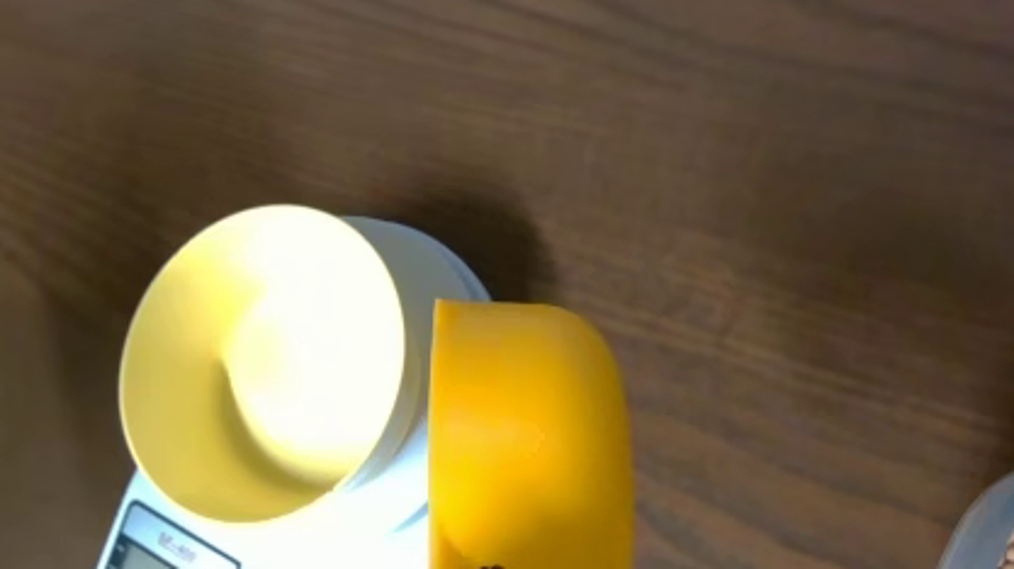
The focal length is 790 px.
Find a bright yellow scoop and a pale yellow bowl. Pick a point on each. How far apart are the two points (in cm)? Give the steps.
Bright yellow scoop: at (528, 412), depth ≈ 11.4 cm
Pale yellow bowl: at (268, 397), depth ≈ 33.0 cm
Offset across the image ≈ 7.8 cm
Depth offset = 33.0 - 11.4 = 21.6 cm
Distance = √(offset across the image² + depth offset²) = √(7.8² + 21.6²) = 23.0 cm
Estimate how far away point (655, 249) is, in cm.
32.9
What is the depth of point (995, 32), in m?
0.30
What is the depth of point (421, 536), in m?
0.31
